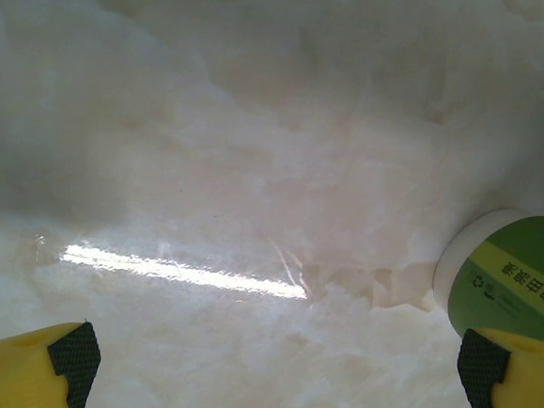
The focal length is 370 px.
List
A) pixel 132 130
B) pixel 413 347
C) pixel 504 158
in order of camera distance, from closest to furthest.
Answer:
pixel 132 130, pixel 504 158, pixel 413 347

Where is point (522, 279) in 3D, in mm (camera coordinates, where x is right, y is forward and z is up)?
(90, 129, -27)

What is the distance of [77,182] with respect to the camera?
111 mm

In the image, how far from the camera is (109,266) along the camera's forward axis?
125mm

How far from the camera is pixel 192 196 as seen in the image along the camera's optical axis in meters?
0.123

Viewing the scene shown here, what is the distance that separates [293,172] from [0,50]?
8.9 centimetres

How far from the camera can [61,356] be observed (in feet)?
0.263

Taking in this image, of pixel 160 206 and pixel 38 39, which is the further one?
pixel 160 206

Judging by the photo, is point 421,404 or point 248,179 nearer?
point 248,179

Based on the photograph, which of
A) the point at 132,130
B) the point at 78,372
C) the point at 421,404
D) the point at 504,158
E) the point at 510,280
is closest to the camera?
the point at 78,372

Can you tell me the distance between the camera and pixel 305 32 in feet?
0.368

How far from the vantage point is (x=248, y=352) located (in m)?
0.158

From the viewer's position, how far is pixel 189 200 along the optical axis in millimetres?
123

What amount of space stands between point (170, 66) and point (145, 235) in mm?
55

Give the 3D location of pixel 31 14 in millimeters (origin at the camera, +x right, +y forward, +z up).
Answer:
(-60, 92, 47)

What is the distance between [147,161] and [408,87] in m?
0.091

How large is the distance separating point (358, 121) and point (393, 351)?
4.79 inches

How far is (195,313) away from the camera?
142 mm

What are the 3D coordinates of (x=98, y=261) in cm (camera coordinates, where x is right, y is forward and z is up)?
(-5.8, 12.3, -1.9)

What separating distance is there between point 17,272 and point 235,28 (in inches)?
3.99

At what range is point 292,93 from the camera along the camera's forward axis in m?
0.118

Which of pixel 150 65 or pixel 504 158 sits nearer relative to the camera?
pixel 150 65
